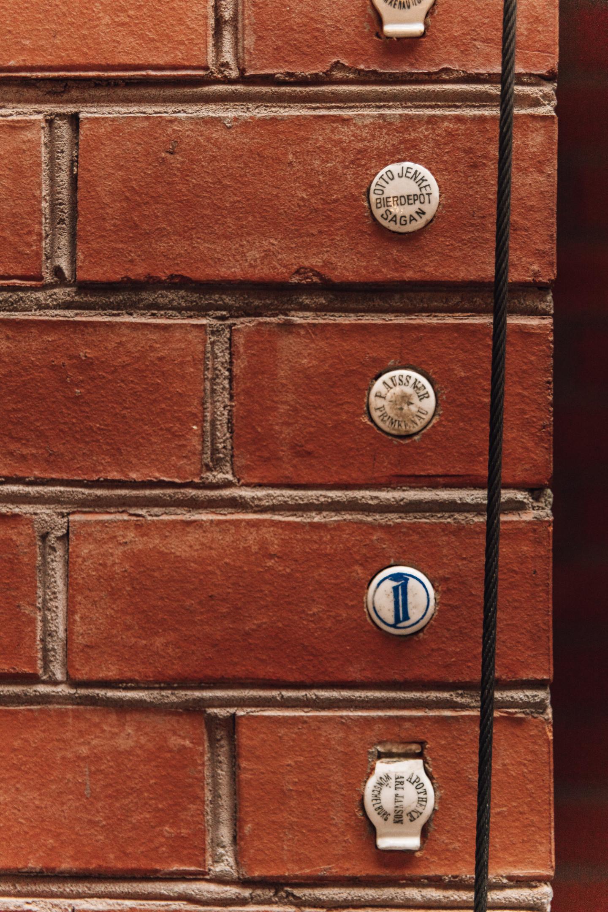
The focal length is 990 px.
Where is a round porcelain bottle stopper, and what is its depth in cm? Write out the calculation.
Location: (398, 802)
Edges: (397, 850), (400, 760)
Span in the image = √((400 − 397)² + (850 − 760)²) = 90 px
True span ≈ 4.7 cm
Distance = focal length × true span ÷ span in the image = 990 × 4.7 ÷ 90 = 51.7 cm
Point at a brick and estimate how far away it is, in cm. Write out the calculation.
Location: (302, 570)
Edges: (72, 599), (549, 603)
Span in the image = √((549 − 72)² + (603 − 599)²) = 477 px
True span ≈ 24.9 cm
Distance = focal length × true span ÷ span in the image = 990 × 24.9 ÷ 477 = 51.7 cm
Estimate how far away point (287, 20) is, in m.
0.51
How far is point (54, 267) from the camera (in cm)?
52.6
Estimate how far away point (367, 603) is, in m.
0.52
